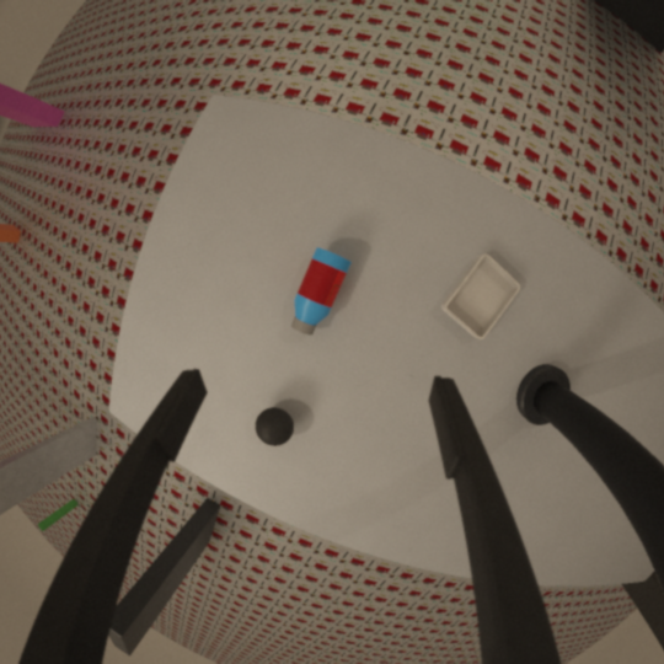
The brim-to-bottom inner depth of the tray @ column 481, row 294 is 18 millimeters.
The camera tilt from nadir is 11°.
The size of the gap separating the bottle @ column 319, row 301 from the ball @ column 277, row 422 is 113 millimeters.
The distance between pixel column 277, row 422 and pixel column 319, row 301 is 166 millimeters.
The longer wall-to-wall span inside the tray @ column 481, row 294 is 86 millimeters.
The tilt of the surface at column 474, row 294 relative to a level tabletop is 0°.
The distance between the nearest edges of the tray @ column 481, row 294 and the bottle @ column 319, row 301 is 127 millimeters.
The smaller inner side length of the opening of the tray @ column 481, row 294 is 62 millimeters.
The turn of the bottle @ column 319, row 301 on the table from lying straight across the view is 66°.
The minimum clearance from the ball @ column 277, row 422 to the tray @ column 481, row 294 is 248 millimeters.
